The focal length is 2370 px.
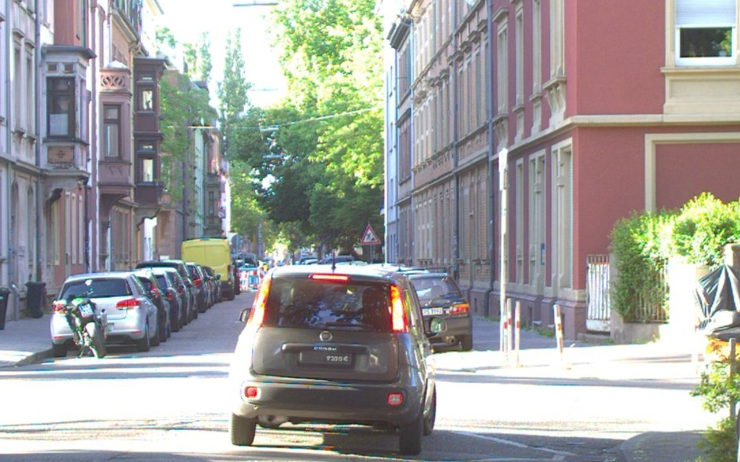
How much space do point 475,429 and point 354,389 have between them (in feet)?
12.8

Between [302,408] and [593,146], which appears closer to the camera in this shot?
[302,408]

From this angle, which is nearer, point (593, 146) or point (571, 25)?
point (593, 146)

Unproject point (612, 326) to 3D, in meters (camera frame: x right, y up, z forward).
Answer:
(4.32, -1.69, 42.16)

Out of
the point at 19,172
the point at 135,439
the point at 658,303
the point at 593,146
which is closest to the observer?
the point at 135,439

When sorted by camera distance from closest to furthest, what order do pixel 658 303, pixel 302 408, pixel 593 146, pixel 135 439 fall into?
pixel 302 408, pixel 135 439, pixel 658 303, pixel 593 146

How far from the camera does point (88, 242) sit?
74.4 m

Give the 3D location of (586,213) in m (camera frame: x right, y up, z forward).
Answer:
(4.13, 0.33, 45.29)

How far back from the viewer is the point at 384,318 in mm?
19165

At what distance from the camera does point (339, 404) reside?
743 inches

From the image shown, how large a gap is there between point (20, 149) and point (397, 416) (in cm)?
3679

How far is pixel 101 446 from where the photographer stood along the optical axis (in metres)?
19.5

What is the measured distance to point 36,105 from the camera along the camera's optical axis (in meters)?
59.6

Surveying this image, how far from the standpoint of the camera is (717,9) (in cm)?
4244

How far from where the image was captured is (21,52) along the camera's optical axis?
5687 centimetres

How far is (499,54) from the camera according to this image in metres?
64.8

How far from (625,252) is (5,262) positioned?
16.9 metres

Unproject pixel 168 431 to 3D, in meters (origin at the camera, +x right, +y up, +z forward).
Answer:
(-1.81, -1.80, 21.31)

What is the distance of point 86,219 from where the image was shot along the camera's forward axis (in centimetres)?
7281

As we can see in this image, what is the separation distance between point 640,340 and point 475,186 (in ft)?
107

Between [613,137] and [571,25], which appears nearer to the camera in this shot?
[613,137]

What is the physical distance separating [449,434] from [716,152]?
70.2 feet

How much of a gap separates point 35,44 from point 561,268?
16934 millimetres
